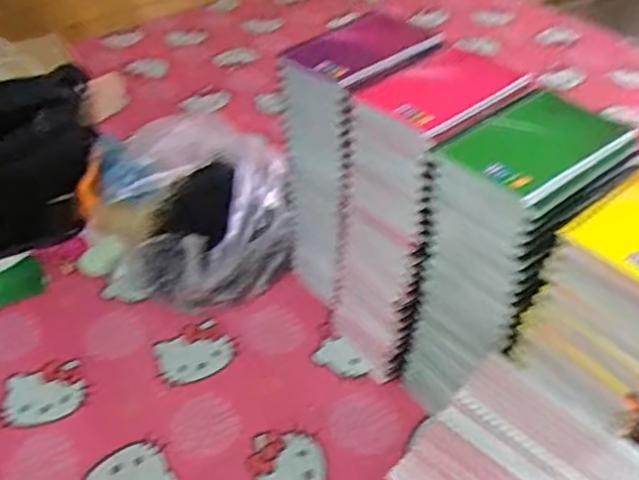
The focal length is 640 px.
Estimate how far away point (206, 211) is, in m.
0.738
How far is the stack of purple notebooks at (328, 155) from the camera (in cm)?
67.1
